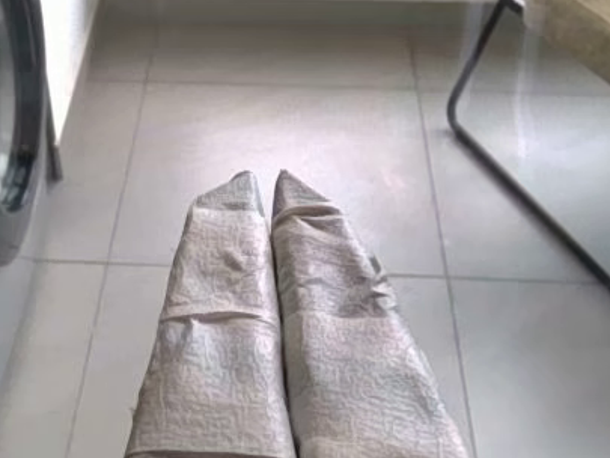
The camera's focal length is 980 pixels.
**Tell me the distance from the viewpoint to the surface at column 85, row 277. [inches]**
about 65.1 in

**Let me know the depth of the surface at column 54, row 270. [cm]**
about 165.5 cm

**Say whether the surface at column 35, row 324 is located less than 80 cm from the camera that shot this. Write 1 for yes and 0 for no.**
0

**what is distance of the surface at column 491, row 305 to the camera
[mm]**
about 1368 mm

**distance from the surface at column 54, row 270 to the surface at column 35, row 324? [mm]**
about 108 mm

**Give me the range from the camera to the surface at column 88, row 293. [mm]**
about 1641 mm

